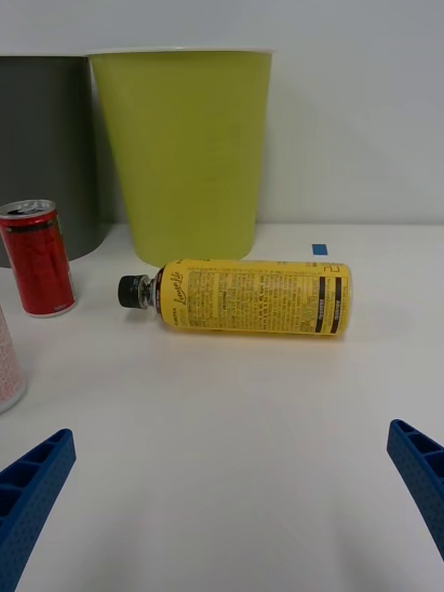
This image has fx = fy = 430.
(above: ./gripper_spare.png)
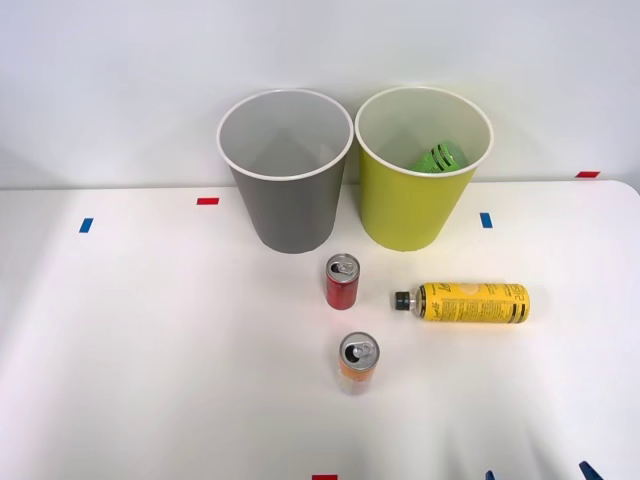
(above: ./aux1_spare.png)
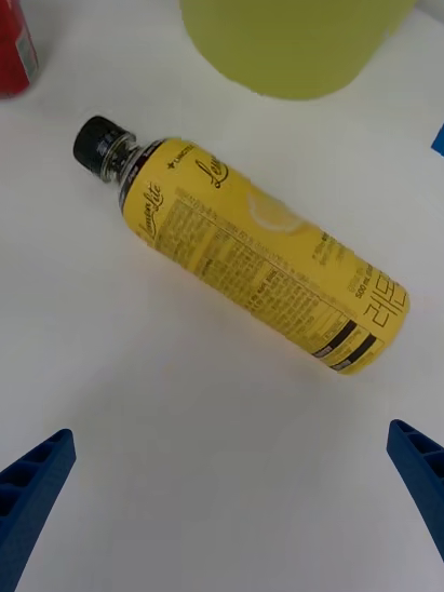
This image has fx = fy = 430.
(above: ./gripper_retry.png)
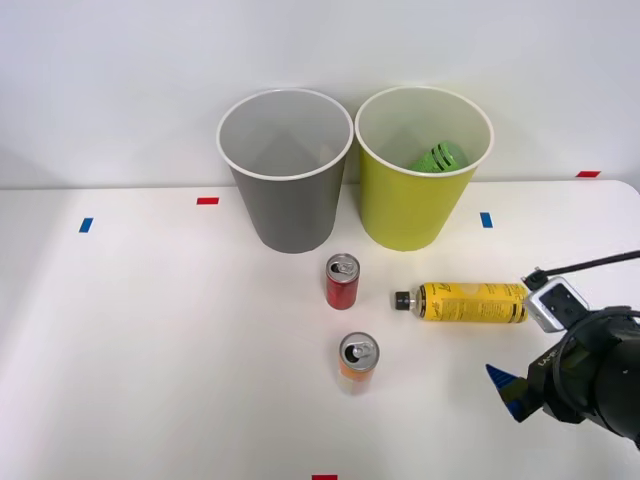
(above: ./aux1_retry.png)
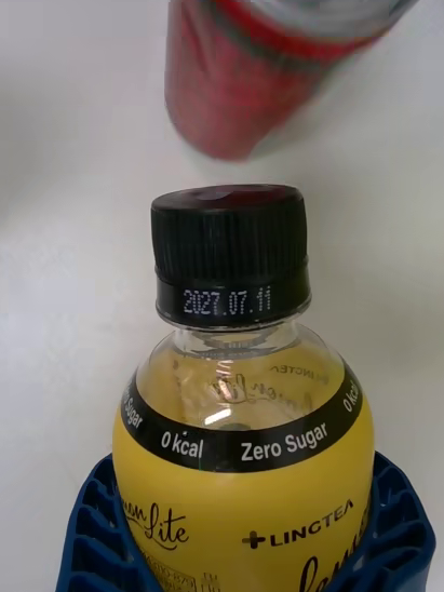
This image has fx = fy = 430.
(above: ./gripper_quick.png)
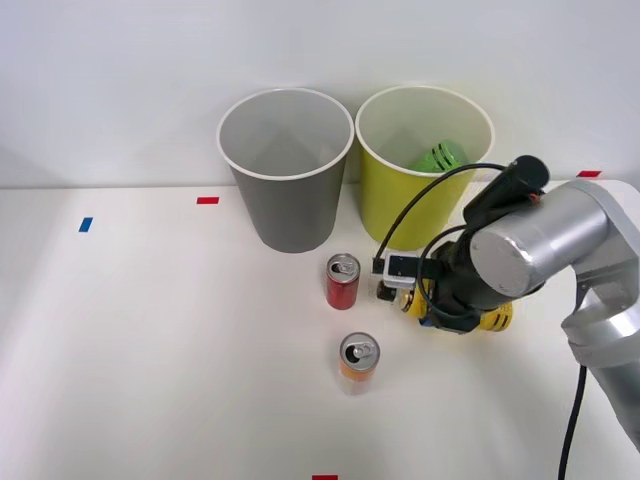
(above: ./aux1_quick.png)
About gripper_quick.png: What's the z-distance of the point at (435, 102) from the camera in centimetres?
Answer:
18.7 centimetres
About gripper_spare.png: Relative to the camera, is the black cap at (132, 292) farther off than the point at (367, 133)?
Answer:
no
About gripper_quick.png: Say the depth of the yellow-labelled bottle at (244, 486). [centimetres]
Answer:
8.6 centimetres
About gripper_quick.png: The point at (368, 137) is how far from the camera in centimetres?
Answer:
18.3 centimetres
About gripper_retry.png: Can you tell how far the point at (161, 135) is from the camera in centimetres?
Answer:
29.6 centimetres
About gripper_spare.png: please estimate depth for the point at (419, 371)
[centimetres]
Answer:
33.9 centimetres
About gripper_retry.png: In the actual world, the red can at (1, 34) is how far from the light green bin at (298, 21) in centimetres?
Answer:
16.8 centimetres
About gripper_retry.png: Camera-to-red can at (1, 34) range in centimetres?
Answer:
24.1 centimetres
